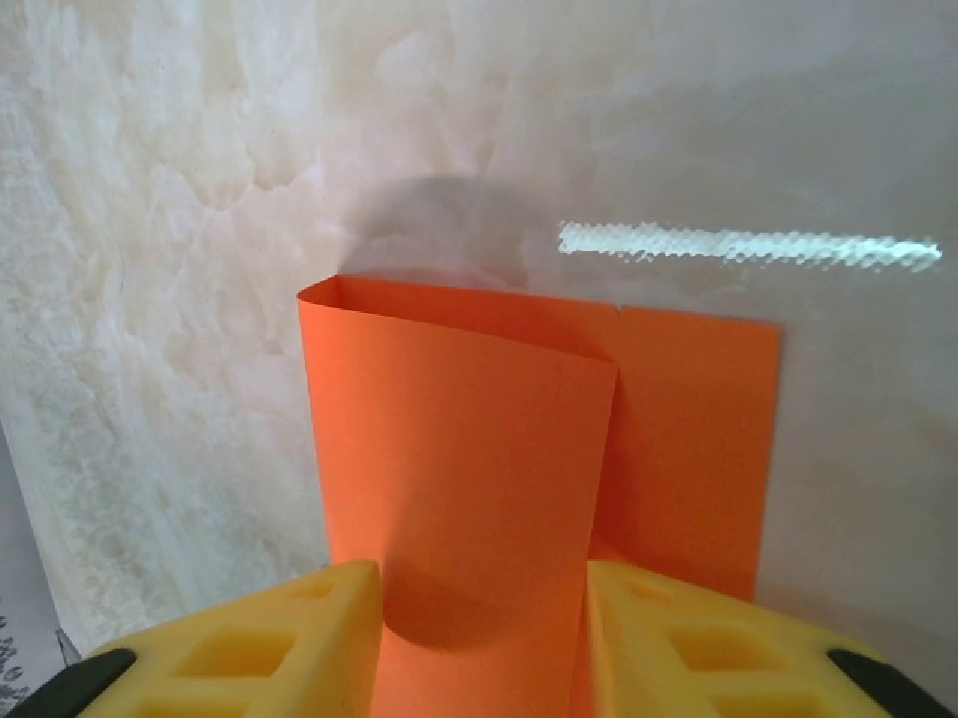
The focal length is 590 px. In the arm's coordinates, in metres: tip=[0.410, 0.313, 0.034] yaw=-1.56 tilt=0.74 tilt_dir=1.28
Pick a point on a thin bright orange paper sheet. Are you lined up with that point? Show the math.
Thin bright orange paper sheet: at (476, 425)
Going straight down, the gripper lands at: (528, 555)
Gap right in the image ≈ -0.011 m
Gap up in the image ≈ 0.022 m
Image right, in the arm's axes = (cos(yaw), sin(yaw)) = (cos(-1.56), sin(-1.56)) = (0.011, -1.000)
Image up, in the arm's axes = (-sin(yaw), cos(yaw)) = (1.000, 0.011)
Move = gap right × image right + gap up × image up = -0.011 × (0.011, -1.000) + 0.022 × (1.000, 0.011) = (0.022, 0.011) m
Goal = tip + move = (0.410, 0.313) + (0.022, 0.011) = (0.432, 0.324) m
Distance to move = √(0.022² + 0.011²) = 0.025 m
Lined up (within 0.02 m)? 0.025 ≥ 0.02, so no
